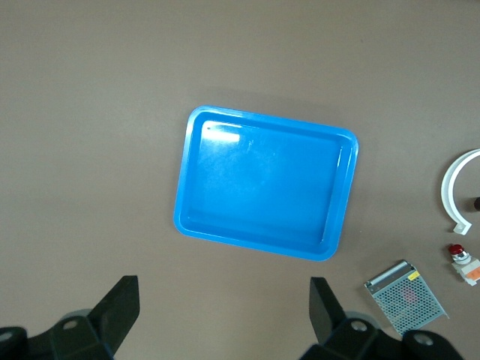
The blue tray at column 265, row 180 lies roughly 0.443 m from the fingertips.
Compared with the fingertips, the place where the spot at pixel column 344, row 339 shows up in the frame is lower.
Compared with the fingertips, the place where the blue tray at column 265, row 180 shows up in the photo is higher.
